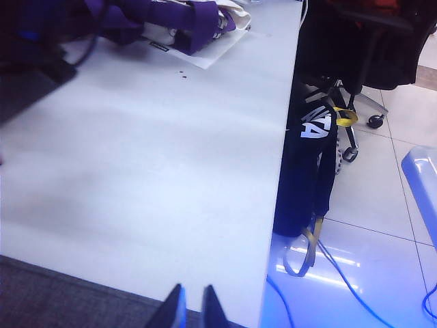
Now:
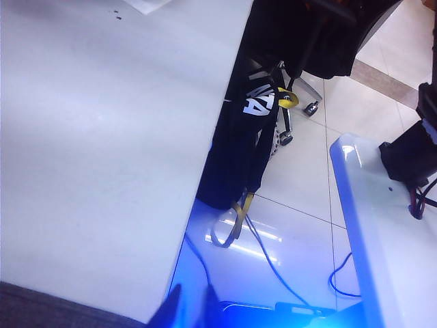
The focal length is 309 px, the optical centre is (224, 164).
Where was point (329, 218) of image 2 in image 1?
[411, 236]
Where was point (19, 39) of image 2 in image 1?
[112, 109]
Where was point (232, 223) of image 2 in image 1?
[304, 250]
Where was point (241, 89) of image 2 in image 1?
[296, 115]
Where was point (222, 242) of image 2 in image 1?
[297, 271]
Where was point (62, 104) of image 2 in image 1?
[151, 157]
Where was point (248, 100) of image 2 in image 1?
[304, 125]
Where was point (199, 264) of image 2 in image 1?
[275, 295]
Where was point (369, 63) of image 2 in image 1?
[428, 65]
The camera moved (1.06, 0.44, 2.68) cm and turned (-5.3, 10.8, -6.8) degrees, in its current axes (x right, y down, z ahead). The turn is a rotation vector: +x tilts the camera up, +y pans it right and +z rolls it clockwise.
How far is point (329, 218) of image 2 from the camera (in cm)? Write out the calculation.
Match in image 1: (411, 236)
Lens distortion: small
With the camera's turn undone = (411, 236) rotated by (5.3, -10.8, 6.8) degrees = (329, 218)
Parallax in x = 329 − 329 = 0 px, too small to triangulate
Depth by eye ≈ 138.5 cm
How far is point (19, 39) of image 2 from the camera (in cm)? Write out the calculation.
Match in image 1: (112, 109)
Lens distortion: small
With the camera's turn undone = (112, 109) rotated by (5.3, -10.8, 6.8) degrees = (47, 54)
Parallax in x = 47 − 19 = 28 px
Pixels from centre = 47 − 224 = -177 px
Depth = (focal length × move right − pixels from centre × move ahead) ÷ parallax = (309 × 1.06 − (-177) × 2.68) ÷ 28 = (327.54 − (-474.36)) ÷ 28 = 801.9 ÷ 28 = 28.6 cm
